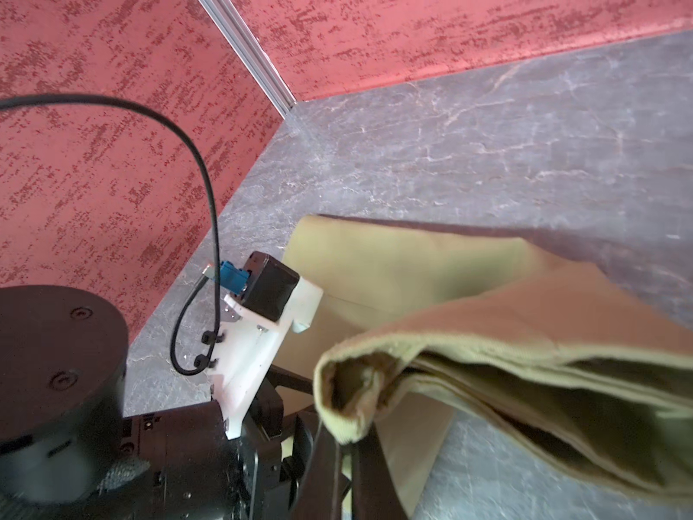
How far from the camera would you say the spot at (608, 201) is? Round it. Tell me briefly. Answer: 24 centimetres from the camera.
So how far away from us is the spot at (173, 313) in this picture? Round it. Tell me briefly. Answer: Maybe 46 centimetres.
what depth is the spot at (55, 346) at
Round it. Answer in a sentence. Answer: I'd estimate 10 centimetres.
I need to know which is nearer the camera, the spot at (1, 57) or the spot at (493, 483). Tell me briefly. Answer: The spot at (493, 483), I think.
Which is the closer of the two, the spot at (649, 190) or the spot at (274, 401)? Answer in a sentence. Answer: It looks like the spot at (274, 401) is nearer.
